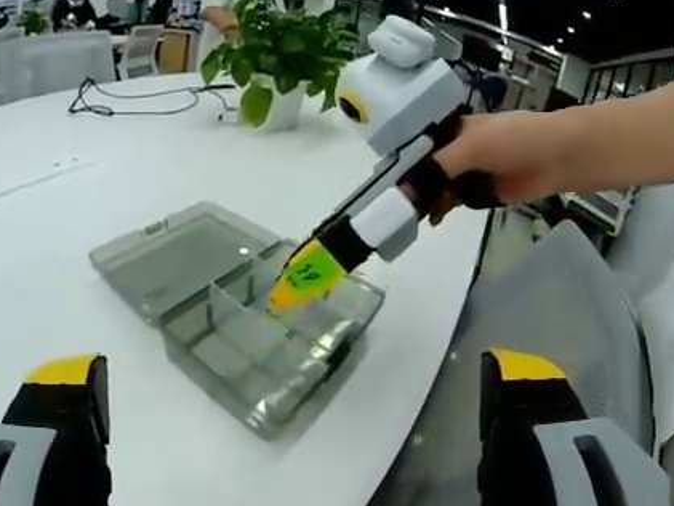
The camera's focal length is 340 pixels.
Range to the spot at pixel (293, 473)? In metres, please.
Looks like 0.198 m.

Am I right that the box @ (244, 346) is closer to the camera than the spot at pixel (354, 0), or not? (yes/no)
Yes.

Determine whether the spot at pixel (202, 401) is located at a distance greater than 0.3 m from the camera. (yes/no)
No.

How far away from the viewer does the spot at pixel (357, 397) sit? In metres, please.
I'd estimate 0.262 m.

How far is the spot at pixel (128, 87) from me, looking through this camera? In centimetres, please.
Its depth is about 82.6 cm.

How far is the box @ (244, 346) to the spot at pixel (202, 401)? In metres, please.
About 0.064 m, straight-line.

